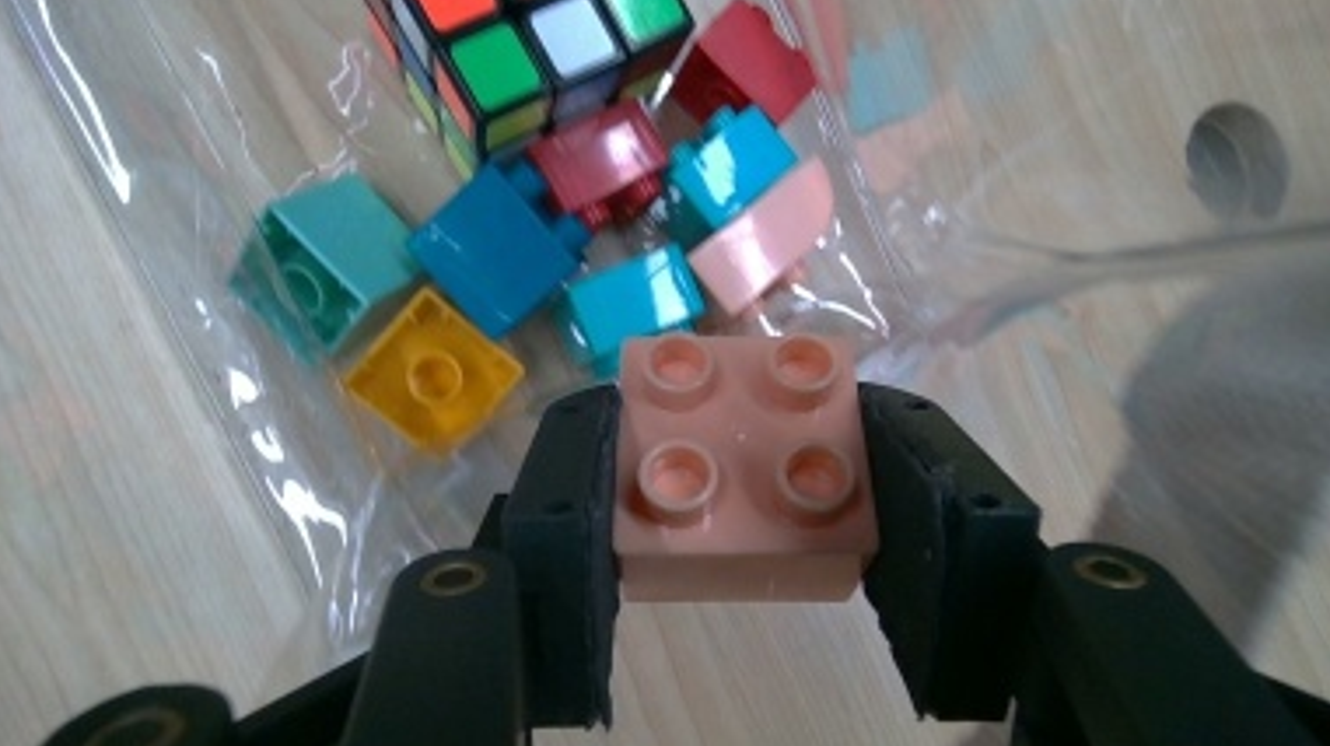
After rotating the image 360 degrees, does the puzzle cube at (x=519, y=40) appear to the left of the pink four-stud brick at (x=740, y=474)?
yes

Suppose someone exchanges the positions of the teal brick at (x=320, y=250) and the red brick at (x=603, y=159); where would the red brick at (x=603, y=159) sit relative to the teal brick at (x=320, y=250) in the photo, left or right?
left

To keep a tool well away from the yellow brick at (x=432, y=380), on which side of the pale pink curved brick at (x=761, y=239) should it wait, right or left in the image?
right

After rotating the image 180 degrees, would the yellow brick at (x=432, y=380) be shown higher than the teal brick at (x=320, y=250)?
yes

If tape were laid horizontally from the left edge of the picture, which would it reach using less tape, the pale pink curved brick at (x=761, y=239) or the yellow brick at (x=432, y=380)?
the yellow brick

